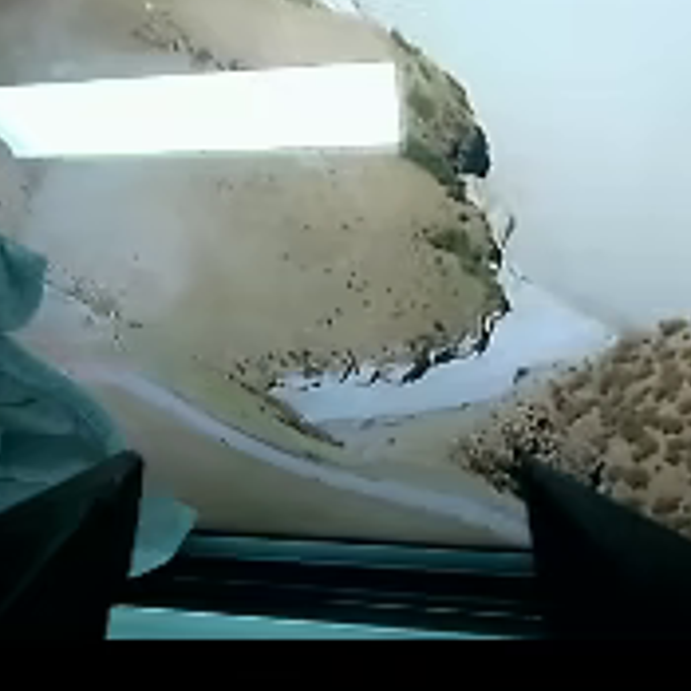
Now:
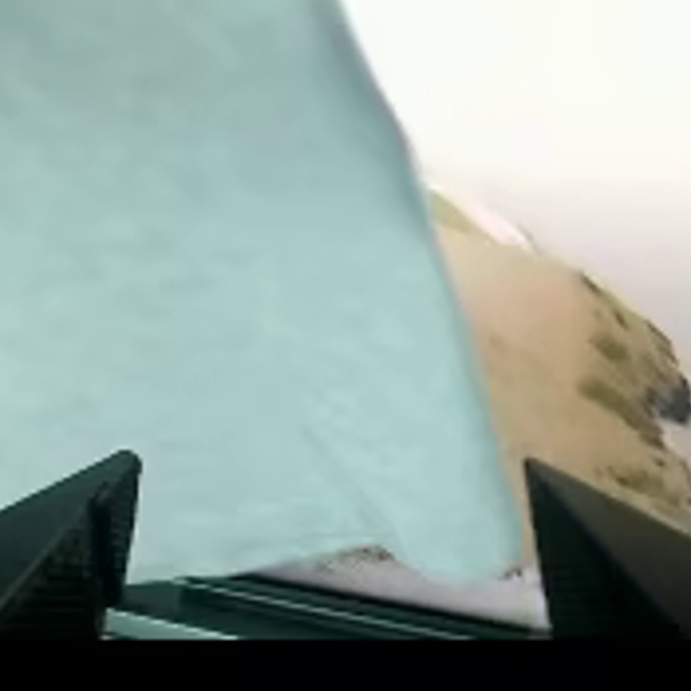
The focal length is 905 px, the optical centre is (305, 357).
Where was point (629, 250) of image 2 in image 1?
[500, 26]
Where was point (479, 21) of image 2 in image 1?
out of view
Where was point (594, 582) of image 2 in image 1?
on the gripper
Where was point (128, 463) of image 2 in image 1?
on the gripper
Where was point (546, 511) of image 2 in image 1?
on the gripper
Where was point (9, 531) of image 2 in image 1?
on the gripper
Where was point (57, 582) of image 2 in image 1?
on the gripper
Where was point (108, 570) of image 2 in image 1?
on the gripper
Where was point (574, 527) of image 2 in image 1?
on the gripper
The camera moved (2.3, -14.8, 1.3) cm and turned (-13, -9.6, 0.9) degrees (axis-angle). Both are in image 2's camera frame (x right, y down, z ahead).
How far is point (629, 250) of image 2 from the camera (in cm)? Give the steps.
Same point in image 1: (500, 26)
Lens distortion: small
Without the rotation = (500, 26) rotated by (13, 9.6, -0.9) degrees = (695, -266)
Shift in y = -266 − 250 = -516 px
Pixels from centre = -266 − 357 = -623 px
Depth = (focal length × move down − pixels from centre × move ahead) / shift = (905 × (-14.8) − (-623) × 1.3) / (-516) = (-13394 − (-809.9)) / (-516) = -12584.1 / (-516) = 24.4 cm
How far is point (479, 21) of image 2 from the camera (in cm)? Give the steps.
Same point in image 1: out of view, so can't triangulate
Depth ≈ 22.3 cm
